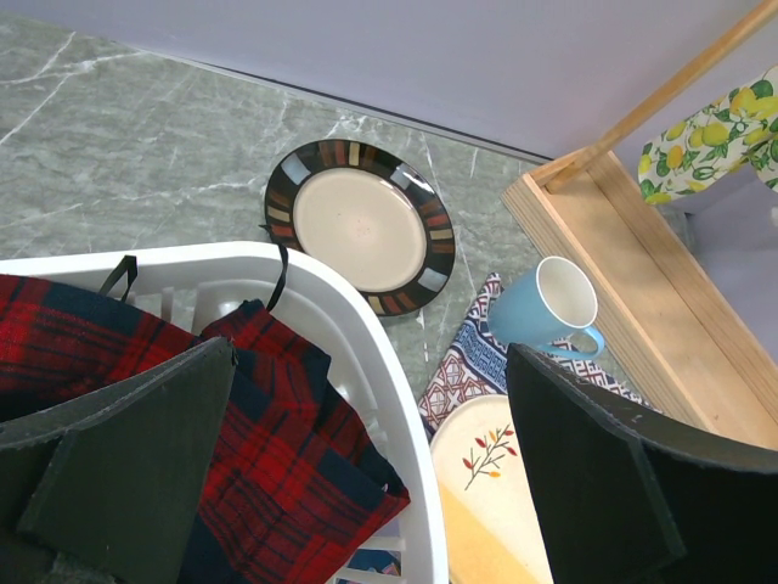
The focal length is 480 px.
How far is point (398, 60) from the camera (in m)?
0.590
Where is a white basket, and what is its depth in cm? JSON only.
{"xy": [320, 304], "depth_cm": 33.0}
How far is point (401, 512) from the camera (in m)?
0.298
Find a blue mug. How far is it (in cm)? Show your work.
Pixel: (543, 307)
Endpoints: (502, 293), (596, 315)
Apparent size = √((596 - 502)² + (315 - 293)²) = 97 px
True size ≈ 10.0 cm
Depth = focal length · true size / apparent size = 480 · 10.0 / 97 = 49.5 cm
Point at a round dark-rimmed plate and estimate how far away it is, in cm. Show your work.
Pixel: (347, 203)
Endpoints: (285, 159), (447, 279)
Apparent size = √((447 - 285)² + (279 - 159)²) = 202 px
True size ≈ 22.3 cm
Depth = focal length · true size / apparent size = 480 · 22.3 / 202 = 53.0 cm
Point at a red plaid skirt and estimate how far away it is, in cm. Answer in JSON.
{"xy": [300, 487], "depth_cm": 25.7}
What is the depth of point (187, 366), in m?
0.116
